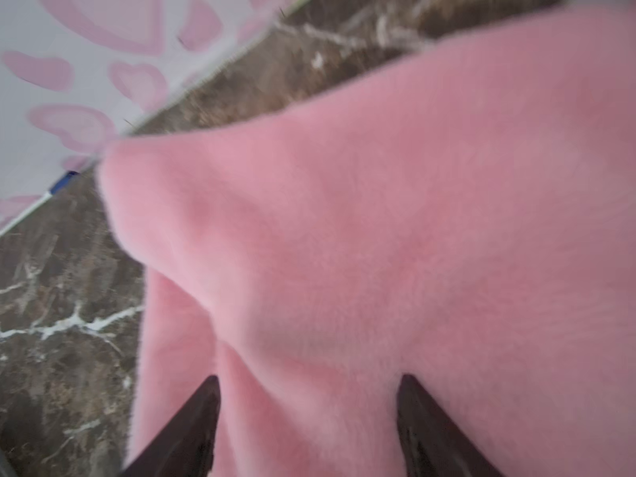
Q: Report the depth value at the spot at pixel (244, 111).
A: 18.9 centimeters
Q: what's the real distance the spot at pixel (28, 327) to the spot at pixel (45, 46)
A: 23.4 centimeters
Q: i need the depth for the spot at pixel (29, 284)
A: 25.2 centimeters
Q: The spot at pixel (383, 366) is how far from the camera?
A: 9.3 centimeters
Q: Camera-to-spot at pixel (93, 200) range?
A: 23.2 centimeters
Q: Can you tell how far the spot at pixel (45, 46) is from the camera?
A: 17.6 centimeters
Q: How far away does the spot at pixel (92, 66) sit from the point where this was shot?
A: 19.7 centimeters
